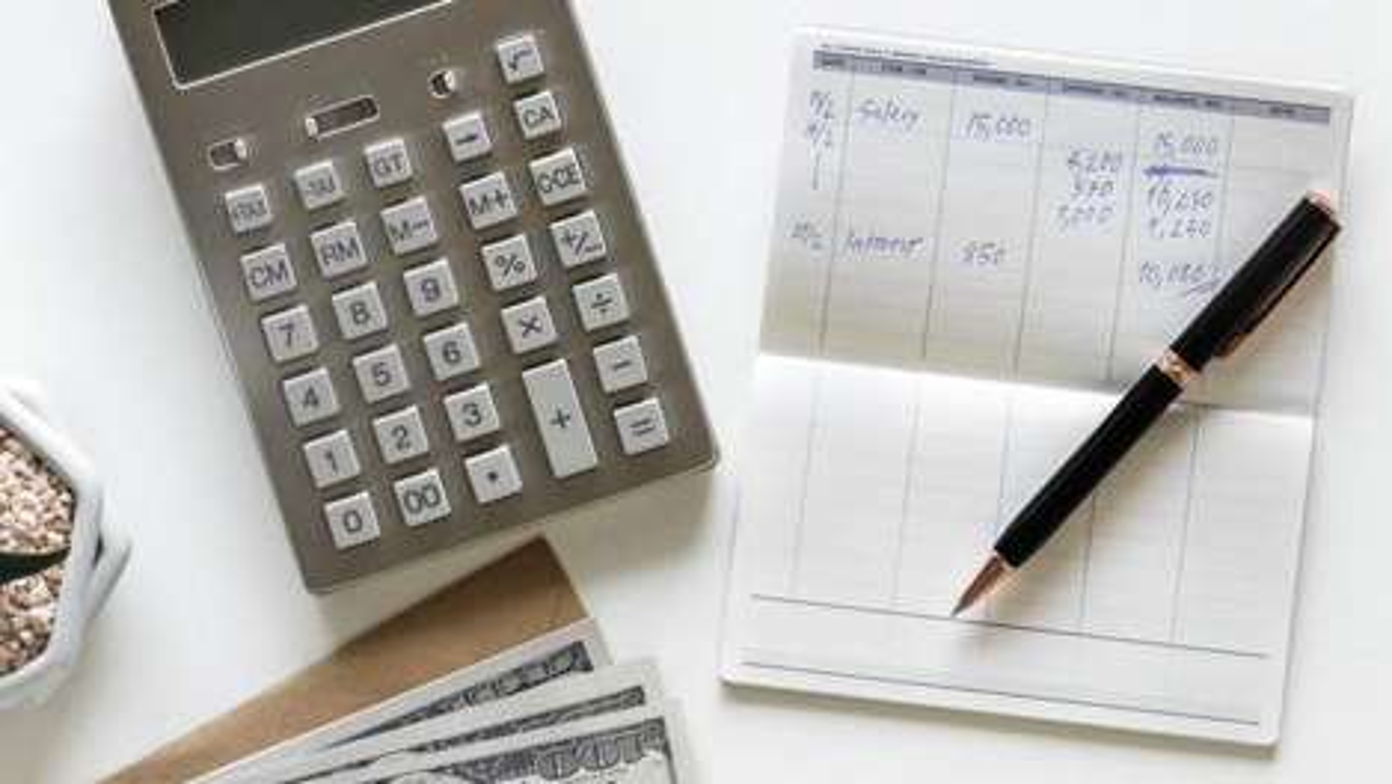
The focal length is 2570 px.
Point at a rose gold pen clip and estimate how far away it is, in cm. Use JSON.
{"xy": [1289, 280], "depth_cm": 64.3}
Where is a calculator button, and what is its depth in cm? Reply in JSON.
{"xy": [562, 420], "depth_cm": 63.2}
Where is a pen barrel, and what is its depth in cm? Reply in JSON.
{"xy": [1087, 467], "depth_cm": 64.4}
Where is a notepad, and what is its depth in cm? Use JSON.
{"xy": [1010, 369], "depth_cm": 65.5}
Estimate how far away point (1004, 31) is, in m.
0.651
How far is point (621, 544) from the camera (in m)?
0.652
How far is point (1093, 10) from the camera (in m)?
0.651
